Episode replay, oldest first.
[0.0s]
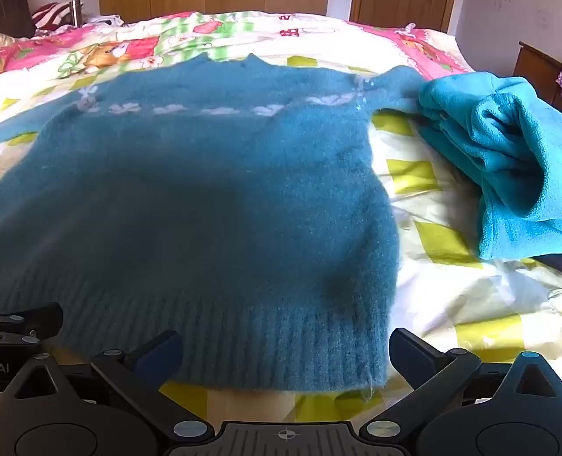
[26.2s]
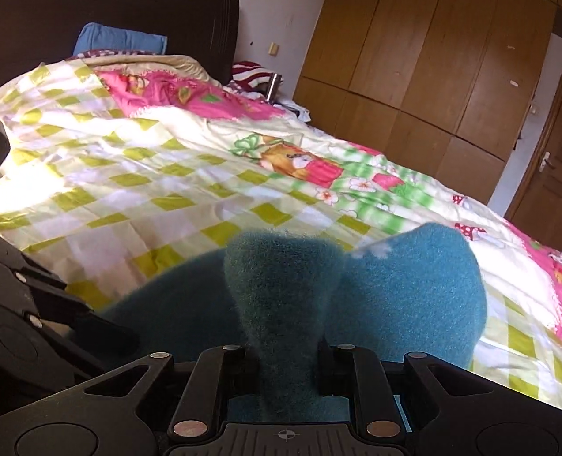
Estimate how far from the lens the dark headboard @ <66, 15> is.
73.9cm

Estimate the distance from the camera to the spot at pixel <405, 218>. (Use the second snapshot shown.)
61.8cm

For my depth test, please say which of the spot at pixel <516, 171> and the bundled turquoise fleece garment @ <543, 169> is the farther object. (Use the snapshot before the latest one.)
The spot at pixel <516, 171>

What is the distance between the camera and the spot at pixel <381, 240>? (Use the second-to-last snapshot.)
22.0cm

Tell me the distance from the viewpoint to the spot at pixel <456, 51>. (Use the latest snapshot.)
175.1cm

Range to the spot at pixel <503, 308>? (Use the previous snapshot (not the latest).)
19.1cm

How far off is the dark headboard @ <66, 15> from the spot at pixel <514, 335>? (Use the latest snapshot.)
140.1cm

